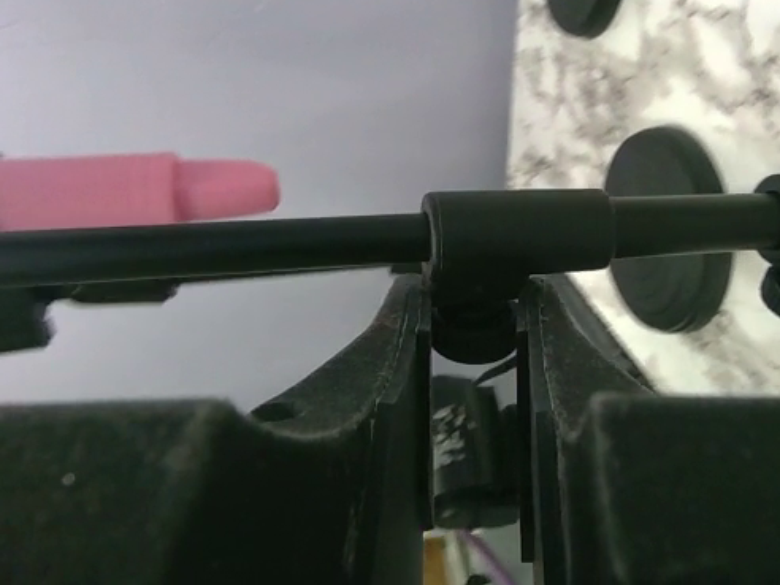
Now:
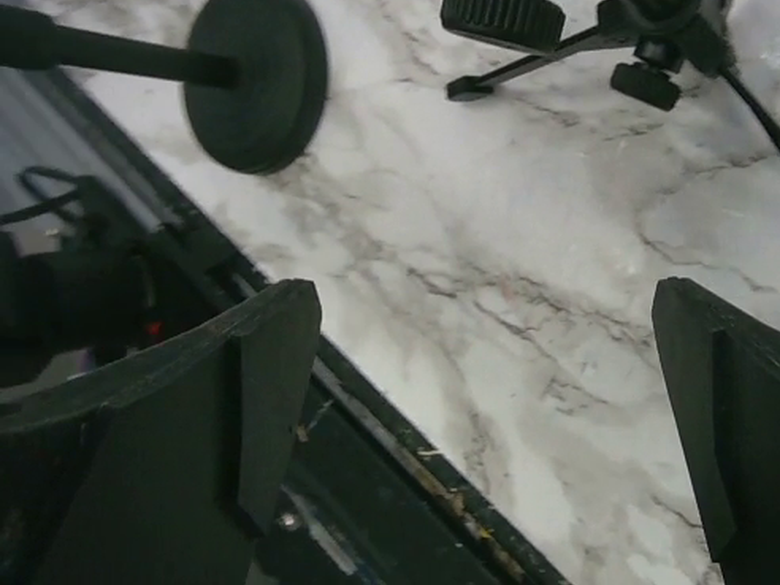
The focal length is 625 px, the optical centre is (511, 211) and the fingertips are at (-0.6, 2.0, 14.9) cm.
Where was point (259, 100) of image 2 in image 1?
[660, 264]
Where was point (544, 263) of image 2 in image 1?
out of view
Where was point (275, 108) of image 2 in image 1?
[676, 269]
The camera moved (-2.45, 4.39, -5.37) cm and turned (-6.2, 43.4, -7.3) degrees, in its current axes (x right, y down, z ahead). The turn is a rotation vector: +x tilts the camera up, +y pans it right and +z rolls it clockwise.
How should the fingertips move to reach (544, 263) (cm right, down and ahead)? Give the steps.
Match in image 1: out of view, so can't triangulate
Estimated depth ≈ 27.3 cm
Right of the camera = (x − centre x) × depth / focal length = (544 − 511) × 27.3 / 625 = 1.4 cm
Down from the camera = (y − centre y) × depth / focal length = (263 − 211) × 27.3 / 625 = 2.3 cm
Offset = (right, down, depth) − fingertips = (1.4, 2.3, 27.3) − (-0.6, 2.0, 14.9) = (2.0, 0.3, 12.4) cm
Between the fingers? no
